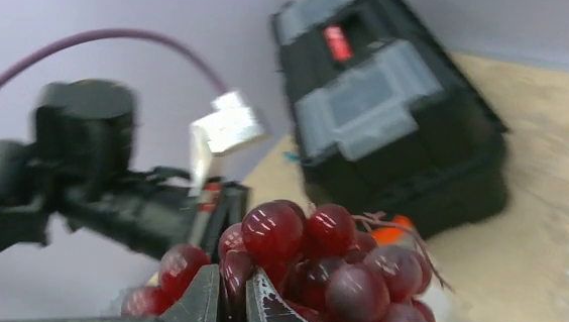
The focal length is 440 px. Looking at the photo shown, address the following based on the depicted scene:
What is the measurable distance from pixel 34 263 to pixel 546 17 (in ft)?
2.90

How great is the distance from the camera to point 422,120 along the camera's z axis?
42.8 cm

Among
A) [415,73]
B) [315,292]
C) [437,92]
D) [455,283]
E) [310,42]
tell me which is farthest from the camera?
[310,42]

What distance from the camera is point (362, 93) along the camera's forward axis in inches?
18.98

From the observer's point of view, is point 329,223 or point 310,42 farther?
point 310,42

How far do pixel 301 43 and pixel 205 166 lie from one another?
14.73 inches

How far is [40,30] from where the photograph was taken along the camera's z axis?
619 millimetres

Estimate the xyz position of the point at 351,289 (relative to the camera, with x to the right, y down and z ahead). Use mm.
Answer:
(19, 37, 128)

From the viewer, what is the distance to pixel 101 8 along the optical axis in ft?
2.14

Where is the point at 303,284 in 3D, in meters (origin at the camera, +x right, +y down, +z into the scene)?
(0.006, 0.040, 0.143)

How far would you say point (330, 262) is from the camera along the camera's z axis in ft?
0.48

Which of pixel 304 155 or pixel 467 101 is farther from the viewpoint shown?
pixel 304 155

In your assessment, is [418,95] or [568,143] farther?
[568,143]

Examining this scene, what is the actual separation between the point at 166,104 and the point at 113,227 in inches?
18.33

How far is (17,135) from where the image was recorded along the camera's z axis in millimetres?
648

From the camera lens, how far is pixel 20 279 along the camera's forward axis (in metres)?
0.74

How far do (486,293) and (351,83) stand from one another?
274mm

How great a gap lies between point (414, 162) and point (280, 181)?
371 millimetres

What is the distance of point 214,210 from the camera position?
30.9 centimetres

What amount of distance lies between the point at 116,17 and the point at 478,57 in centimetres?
57.6

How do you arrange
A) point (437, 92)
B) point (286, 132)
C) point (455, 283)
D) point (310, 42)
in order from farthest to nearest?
1. point (286, 132)
2. point (310, 42)
3. point (455, 283)
4. point (437, 92)

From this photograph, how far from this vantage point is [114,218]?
1.042 feet

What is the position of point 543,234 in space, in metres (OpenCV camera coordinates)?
(0.281, 0.081, 0.504)
